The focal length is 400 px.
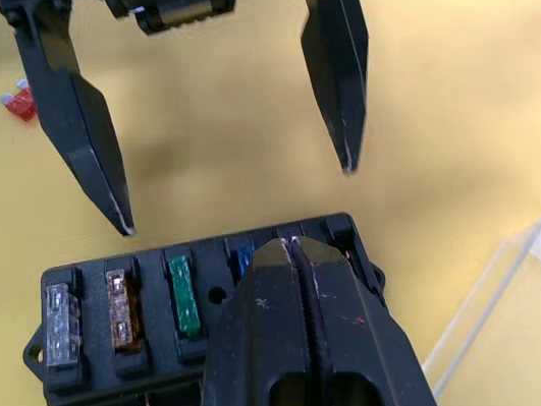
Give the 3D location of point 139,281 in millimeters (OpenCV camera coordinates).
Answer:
(-37, 22, 111)

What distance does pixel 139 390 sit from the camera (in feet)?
0.330

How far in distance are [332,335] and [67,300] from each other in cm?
7.7

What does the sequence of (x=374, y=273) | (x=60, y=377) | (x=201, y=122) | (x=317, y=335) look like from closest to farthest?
(x=317, y=335) < (x=60, y=377) < (x=374, y=273) < (x=201, y=122)

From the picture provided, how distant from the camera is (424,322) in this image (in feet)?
0.416

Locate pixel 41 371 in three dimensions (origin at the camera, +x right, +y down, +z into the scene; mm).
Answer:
(-64, 47, 106)

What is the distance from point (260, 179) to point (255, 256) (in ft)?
0.223

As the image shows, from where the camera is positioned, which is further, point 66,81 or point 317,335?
point 66,81

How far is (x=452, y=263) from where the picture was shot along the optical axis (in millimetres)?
138

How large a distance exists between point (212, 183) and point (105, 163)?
1.61 inches

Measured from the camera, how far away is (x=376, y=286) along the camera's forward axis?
11.8cm

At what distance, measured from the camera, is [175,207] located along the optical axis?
0.462 ft

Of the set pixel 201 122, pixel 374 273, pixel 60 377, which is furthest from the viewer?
pixel 201 122

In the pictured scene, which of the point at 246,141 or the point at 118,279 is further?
the point at 246,141

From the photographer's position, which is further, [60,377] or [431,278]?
[431,278]

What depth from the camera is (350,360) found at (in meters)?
0.058

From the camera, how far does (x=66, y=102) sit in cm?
11.2

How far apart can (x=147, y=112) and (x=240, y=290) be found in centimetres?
11.1

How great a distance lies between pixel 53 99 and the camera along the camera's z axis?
0.112 meters

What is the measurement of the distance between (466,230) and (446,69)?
0.078m

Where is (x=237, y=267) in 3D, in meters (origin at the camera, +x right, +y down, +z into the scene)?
(-0.010, 0.019, 0.117)

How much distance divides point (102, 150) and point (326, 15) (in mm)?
81

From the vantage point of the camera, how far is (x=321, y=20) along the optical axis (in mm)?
127
